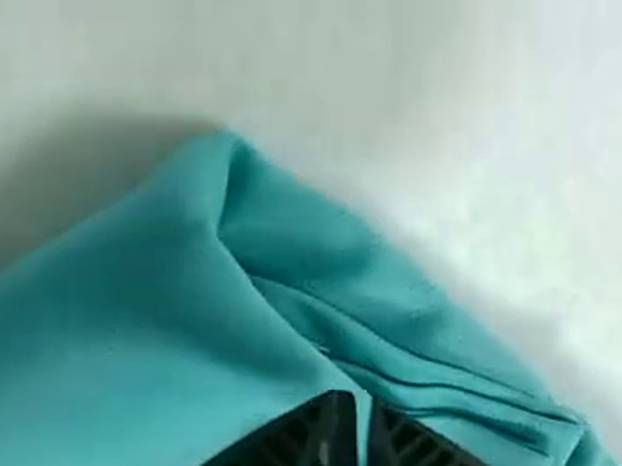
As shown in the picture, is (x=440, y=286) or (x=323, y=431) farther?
(x=440, y=286)

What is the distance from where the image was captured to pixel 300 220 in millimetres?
149

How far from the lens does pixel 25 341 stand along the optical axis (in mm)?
149

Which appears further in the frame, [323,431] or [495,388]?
[495,388]

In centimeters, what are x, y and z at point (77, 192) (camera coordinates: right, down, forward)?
(-4.3, -0.7, 15.5)

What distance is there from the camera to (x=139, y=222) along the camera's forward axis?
14.5 centimetres

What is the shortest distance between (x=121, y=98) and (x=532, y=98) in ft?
0.249

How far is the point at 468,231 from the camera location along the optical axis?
15.8cm

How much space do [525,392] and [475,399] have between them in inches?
0.43

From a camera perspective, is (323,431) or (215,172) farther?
(215,172)

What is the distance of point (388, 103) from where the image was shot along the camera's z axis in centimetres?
15.2

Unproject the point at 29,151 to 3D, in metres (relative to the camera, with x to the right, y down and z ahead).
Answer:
(-0.050, -0.014, 0.153)

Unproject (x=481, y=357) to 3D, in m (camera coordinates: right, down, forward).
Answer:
(0.034, 0.025, 0.156)

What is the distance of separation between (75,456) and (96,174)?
53 mm

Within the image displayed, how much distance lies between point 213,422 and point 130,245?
3.7 centimetres

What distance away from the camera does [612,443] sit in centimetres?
16.9

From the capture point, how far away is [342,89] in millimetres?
151

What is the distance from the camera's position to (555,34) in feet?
0.491

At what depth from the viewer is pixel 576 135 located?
0.504 feet

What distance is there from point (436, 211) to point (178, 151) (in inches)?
1.97
